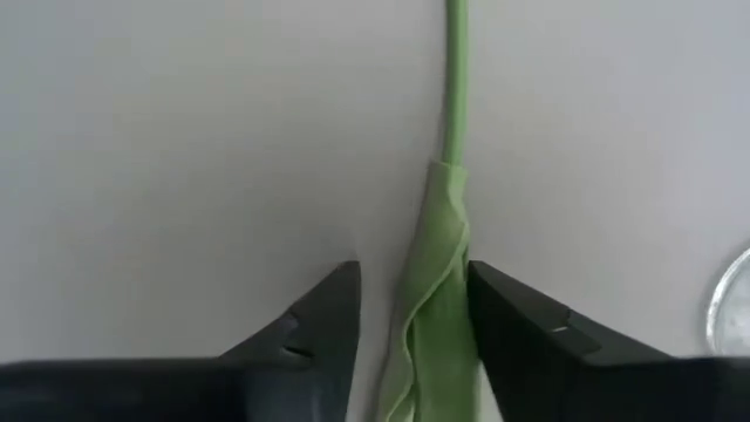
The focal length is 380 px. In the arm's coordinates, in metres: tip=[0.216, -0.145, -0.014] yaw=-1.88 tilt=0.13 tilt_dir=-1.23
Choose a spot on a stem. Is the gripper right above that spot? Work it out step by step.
Stem: at (431, 307)
Spot straight below the gripper: (406, 262)
Error right in the picture ≈ 0.007 m
Error up in the picture ≈ -0.012 m
Picture right, in the arm's axes = (cos(yaw), sin(yaw)) = (cos(-1.88), sin(-1.88)) = (-0.304, -0.953)
Picture up, in the arm's axes = (-sin(yaw), cos(yaw)) = (0.953, -0.304)
Move = error right × picture right + error up × picture up = 0.007 × (-0.304, -0.953) + (-0.012) × (0.953, -0.304) = (-0.014, -0.003) m
Goal = tip + move = (0.216, -0.145) + (-0.014, -0.003) = (0.202, -0.148) m
Length of the move = √((-0.014)² + (-0.003)²) = 0.014 m
Lined up (within 0.02 m)? 0.014 < 0.02, so yes
